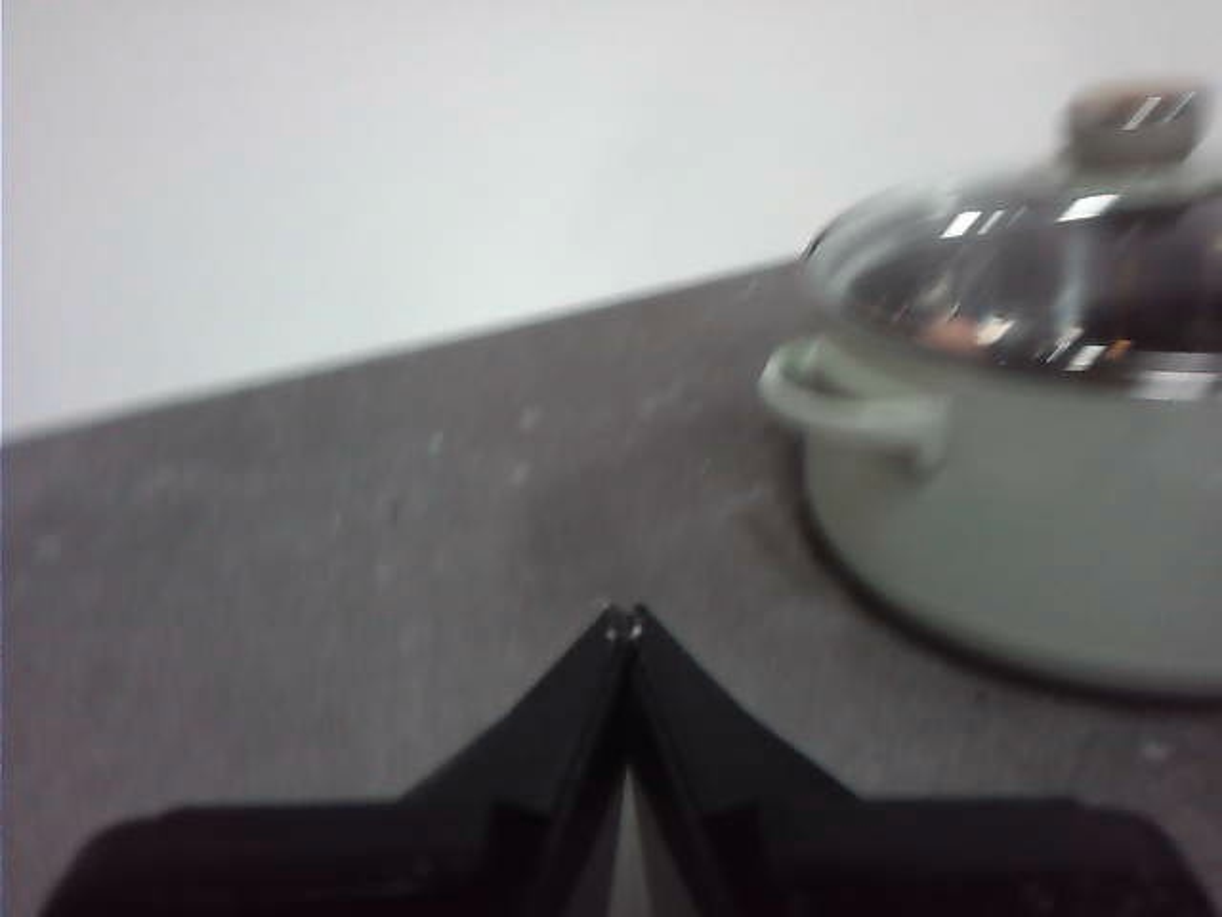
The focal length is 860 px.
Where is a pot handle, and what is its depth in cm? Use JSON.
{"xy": [898, 425], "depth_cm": 27.8}
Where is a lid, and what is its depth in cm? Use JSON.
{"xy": [1075, 266], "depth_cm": 41.2}
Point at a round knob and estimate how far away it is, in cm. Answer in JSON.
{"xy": [1121, 125], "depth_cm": 29.4}
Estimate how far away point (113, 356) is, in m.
0.688
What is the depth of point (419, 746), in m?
0.345
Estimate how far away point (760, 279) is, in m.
0.760
